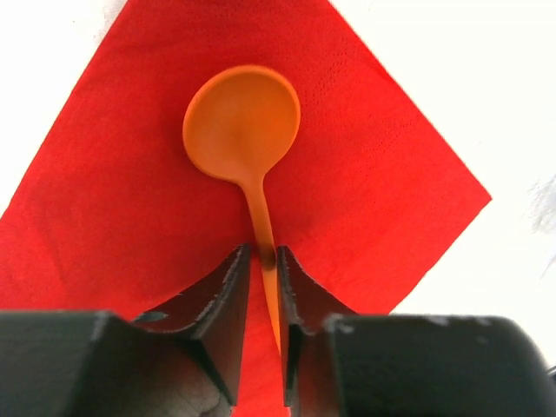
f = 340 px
range to the square red paper napkin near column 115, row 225 from gripper tips (m) ... 0.06
the orange spoon distance (gripper tips) (m) ... 0.06
